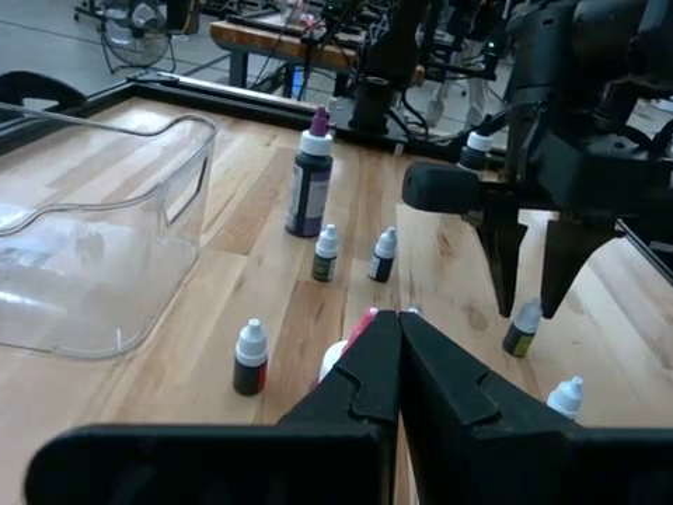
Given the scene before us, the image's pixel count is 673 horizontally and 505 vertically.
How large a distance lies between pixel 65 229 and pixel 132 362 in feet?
0.28

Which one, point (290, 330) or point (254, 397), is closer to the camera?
point (254, 397)

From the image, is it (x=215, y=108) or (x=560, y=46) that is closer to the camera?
(x=560, y=46)

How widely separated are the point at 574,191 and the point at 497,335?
15.2 cm

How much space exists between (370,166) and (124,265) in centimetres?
42.6

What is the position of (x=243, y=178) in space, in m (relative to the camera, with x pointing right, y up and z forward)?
(-0.105, 0.084, 0.525)

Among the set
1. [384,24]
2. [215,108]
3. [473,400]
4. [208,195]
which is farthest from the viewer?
[215,108]

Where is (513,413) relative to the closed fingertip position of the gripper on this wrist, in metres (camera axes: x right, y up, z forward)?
(0.007, -0.001, -0.050)

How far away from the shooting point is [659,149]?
243 millimetres

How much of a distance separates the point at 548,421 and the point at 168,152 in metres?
0.57

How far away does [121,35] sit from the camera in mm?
3804

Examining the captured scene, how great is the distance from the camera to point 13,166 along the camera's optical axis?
46.0 centimetres

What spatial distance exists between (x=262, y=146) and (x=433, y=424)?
595 mm

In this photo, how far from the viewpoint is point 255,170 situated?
556 millimetres

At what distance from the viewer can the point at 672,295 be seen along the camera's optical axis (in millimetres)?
459

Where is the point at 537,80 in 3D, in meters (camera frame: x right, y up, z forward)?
(0.127, 0.108, 0.278)

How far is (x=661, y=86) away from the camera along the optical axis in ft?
0.71

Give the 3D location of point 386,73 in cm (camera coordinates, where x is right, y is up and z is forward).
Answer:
(7.1, 25.4, 64.4)

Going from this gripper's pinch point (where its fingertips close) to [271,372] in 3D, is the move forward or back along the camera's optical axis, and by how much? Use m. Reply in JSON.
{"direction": "forward", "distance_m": 0.175}

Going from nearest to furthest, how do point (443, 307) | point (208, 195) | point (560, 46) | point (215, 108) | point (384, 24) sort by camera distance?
point (560, 46) < point (443, 307) < point (208, 195) < point (384, 24) < point (215, 108)

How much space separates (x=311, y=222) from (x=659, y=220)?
27.6cm

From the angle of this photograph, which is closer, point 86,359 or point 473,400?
point 473,400

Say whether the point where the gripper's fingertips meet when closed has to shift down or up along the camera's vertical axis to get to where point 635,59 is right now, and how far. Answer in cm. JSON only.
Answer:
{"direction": "up", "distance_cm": 11.7}

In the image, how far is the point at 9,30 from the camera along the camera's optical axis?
12.764ft

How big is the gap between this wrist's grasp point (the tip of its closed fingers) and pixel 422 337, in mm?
22

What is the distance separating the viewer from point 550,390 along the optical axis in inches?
12.10

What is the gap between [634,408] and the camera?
0.30 m
